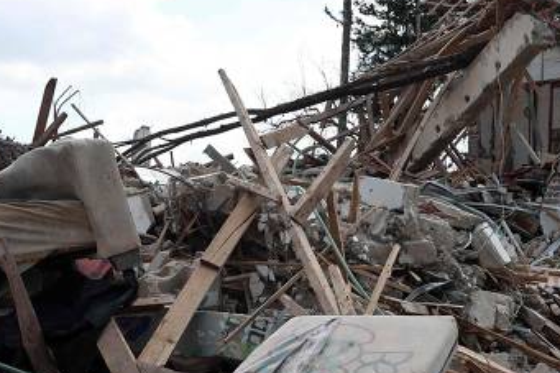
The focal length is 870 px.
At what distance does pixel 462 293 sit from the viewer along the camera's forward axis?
742 cm

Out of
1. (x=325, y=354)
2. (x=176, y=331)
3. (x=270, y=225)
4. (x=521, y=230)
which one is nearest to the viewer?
(x=325, y=354)

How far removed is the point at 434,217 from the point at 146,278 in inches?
150

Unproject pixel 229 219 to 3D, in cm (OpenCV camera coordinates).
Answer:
(-36, 24, 639)

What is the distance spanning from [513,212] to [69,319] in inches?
282

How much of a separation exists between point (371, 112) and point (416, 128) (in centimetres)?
103

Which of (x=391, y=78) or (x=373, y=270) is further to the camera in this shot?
(x=391, y=78)

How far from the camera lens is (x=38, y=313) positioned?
5.39 m

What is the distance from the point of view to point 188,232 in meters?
7.06

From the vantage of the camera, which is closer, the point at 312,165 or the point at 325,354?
the point at 325,354

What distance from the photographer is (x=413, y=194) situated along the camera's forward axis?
28.5ft

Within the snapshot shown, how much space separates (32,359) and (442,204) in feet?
18.7

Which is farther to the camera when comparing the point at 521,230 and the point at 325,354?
the point at 521,230

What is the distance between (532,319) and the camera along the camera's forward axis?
7.87 meters

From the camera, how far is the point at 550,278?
875 centimetres

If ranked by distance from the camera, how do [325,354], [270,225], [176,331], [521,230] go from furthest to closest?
[521,230], [270,225], [176,331], [325,354]

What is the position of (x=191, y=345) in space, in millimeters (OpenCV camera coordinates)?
(-589, 1065, 5810)

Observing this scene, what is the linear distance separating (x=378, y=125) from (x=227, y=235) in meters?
6.83

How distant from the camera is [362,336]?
4010mm

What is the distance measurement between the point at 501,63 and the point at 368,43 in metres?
17.7

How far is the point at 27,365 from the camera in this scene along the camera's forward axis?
5.23m

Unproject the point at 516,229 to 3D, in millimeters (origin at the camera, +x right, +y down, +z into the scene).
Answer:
(3015, 541, 10922)

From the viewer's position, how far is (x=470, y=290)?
7.56 meters
